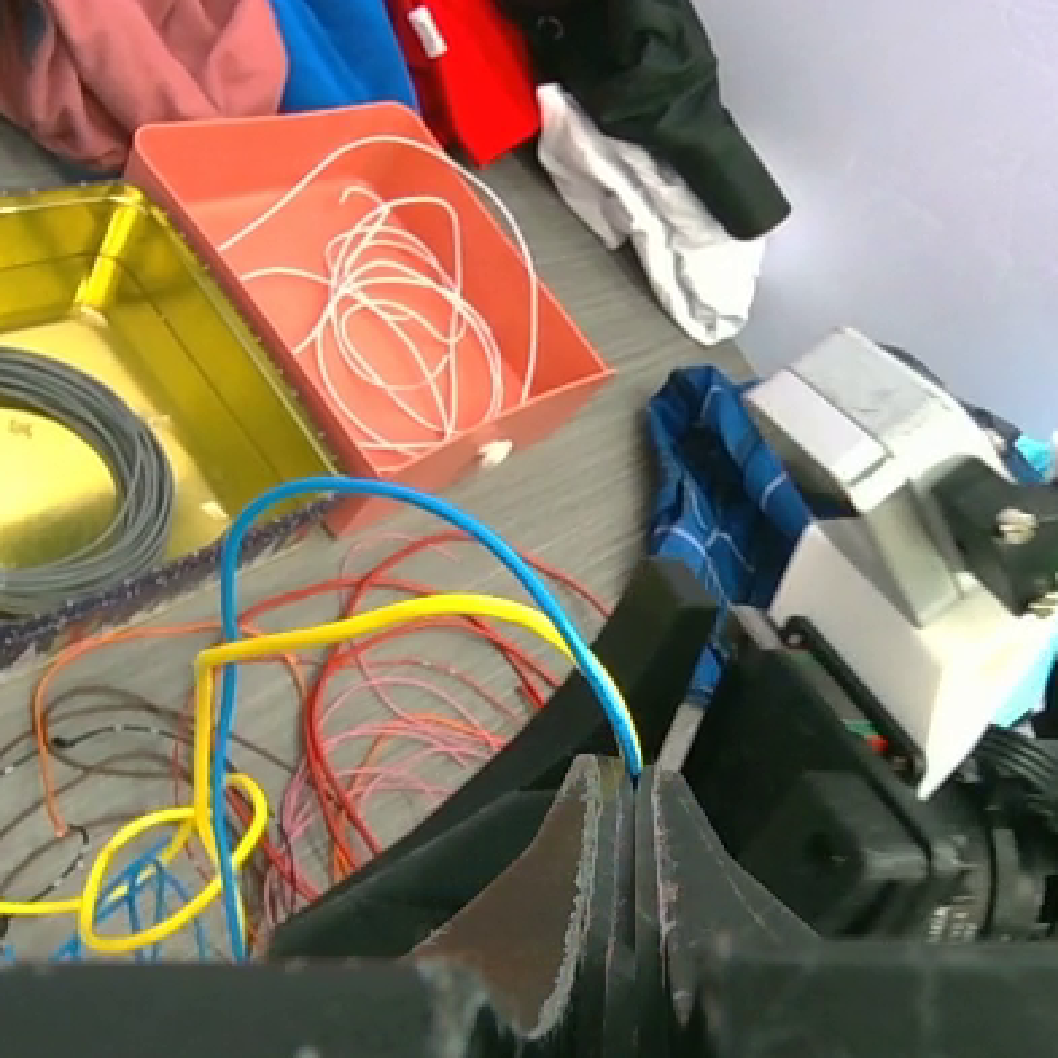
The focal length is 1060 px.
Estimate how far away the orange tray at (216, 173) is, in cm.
51.9
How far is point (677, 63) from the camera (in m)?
0.66
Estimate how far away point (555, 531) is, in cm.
61.1
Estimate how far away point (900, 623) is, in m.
0.18
